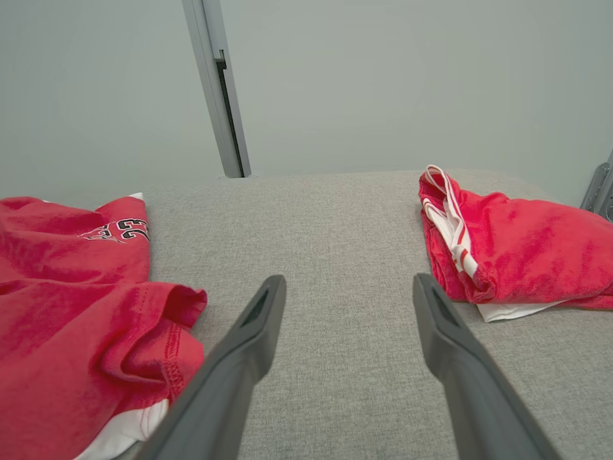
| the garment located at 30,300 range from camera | 20 centimetres |
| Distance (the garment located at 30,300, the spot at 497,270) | 29 centimetres |
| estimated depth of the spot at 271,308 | 9 centimetres |
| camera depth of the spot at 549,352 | 18 centimetres |
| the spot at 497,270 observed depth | 20 centimetres |
